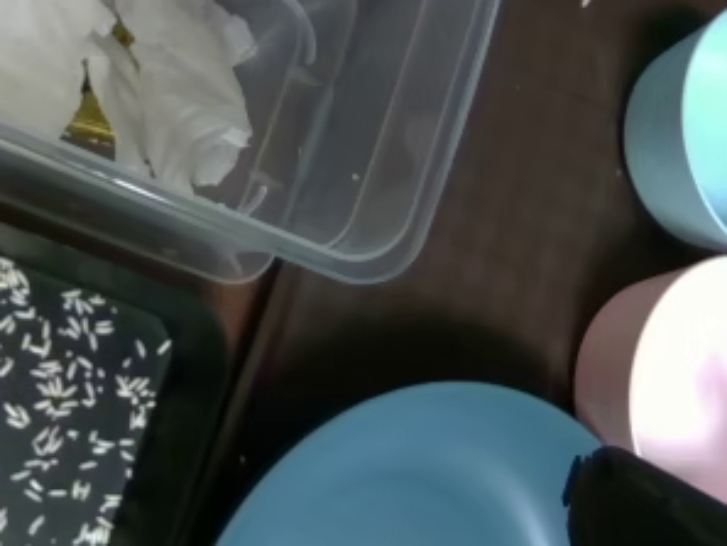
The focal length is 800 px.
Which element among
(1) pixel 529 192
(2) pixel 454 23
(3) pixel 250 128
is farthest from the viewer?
(1) pixel 529 192

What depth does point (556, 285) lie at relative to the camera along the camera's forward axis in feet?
1.249

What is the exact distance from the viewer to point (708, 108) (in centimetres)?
41.9

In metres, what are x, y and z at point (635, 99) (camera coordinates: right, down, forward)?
(0.126, -0.083, 0.400)

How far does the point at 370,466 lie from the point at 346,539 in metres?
0.031

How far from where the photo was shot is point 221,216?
0.718 feet

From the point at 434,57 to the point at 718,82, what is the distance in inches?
8.73

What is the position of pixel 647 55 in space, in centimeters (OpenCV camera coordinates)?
(13.6, -10.8, 41.2)

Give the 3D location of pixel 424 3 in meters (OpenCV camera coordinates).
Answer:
(0.020, -0.092, 0.273)

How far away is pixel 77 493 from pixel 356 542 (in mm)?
112

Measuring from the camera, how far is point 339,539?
0.321 m

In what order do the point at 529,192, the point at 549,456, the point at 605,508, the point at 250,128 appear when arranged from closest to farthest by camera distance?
the point at 605,508
the point at 250,128
the point at 549,456
the point at 529,192

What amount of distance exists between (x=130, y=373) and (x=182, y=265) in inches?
1.74

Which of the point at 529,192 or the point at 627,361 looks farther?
the point at 529,192

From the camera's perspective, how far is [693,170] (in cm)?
36.5

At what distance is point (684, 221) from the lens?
392mm

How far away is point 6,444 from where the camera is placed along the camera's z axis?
0.266 meters

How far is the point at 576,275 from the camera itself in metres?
0.386

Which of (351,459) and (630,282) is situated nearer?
(351,459)

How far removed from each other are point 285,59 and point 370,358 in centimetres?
12.6

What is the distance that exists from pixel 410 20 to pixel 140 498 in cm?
19.8

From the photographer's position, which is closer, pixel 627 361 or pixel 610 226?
pixel 627 361

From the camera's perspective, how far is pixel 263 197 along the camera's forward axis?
305 mm
